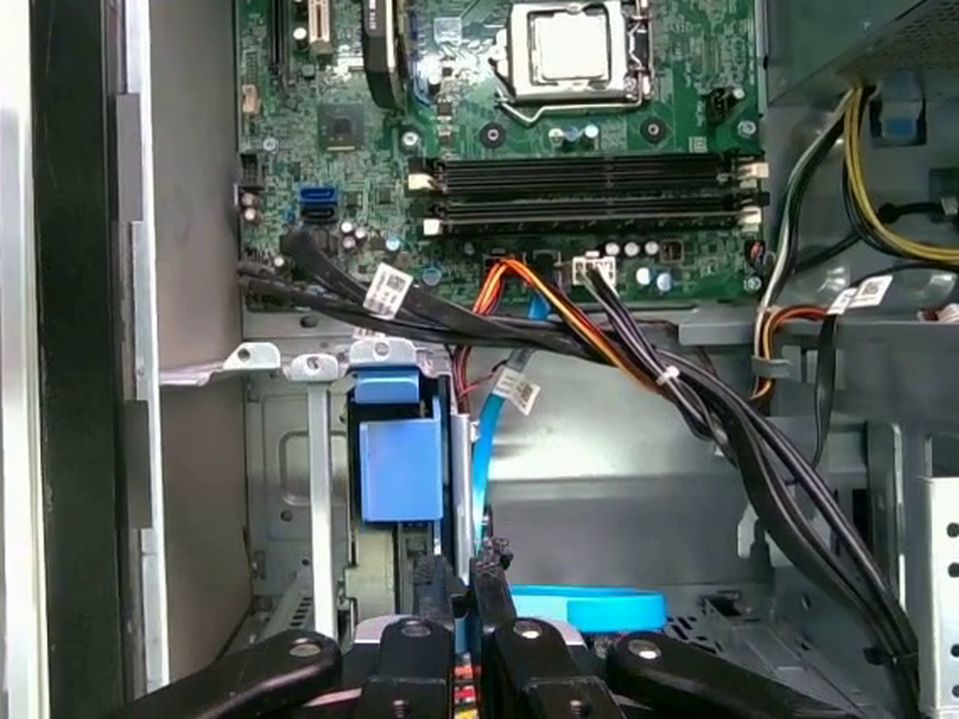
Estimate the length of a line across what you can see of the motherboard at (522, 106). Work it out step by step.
True size ~ 24.2 cm
Opposite edges: (240, 106), (758, 106)
Size in the image = 758 - 240 = 518 px
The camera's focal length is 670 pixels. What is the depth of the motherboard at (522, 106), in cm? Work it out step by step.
Distance from the camera = focal length * true size / size in the image = 670 * 24.2 / 518 = 31.3 cm
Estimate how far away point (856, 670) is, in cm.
25.2
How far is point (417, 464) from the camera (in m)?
0.175
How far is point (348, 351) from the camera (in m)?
0.178
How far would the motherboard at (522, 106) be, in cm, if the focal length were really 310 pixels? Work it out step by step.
Distance from the camera = focal length * true size / size in the image = 310 * 24.2 / 518 = 14.5 cm
